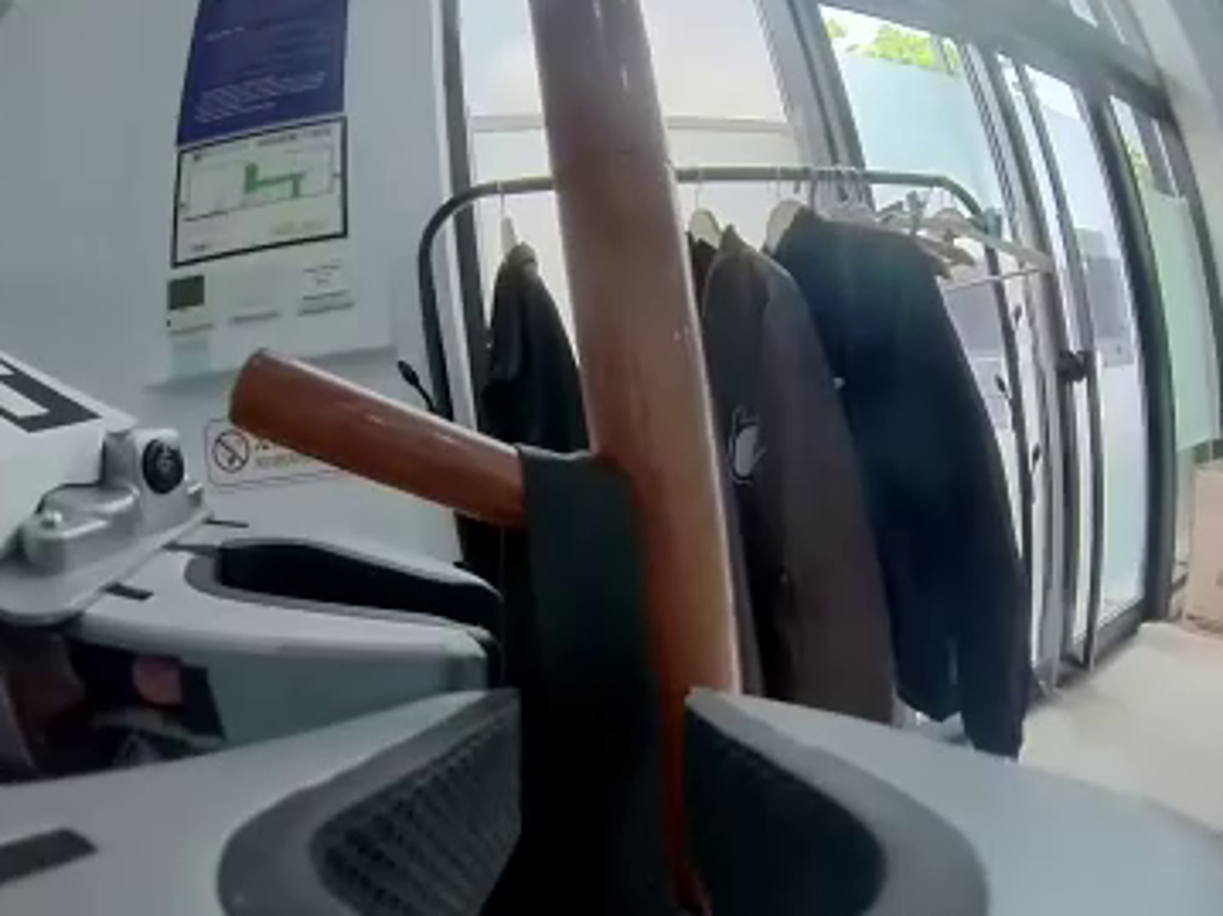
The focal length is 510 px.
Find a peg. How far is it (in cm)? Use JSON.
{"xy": [366, 430], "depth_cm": 9.5}
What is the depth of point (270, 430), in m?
0.089
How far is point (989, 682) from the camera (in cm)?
49.1
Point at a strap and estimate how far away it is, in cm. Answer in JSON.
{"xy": [580, 607], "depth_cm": 10.8}
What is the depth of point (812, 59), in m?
1.124
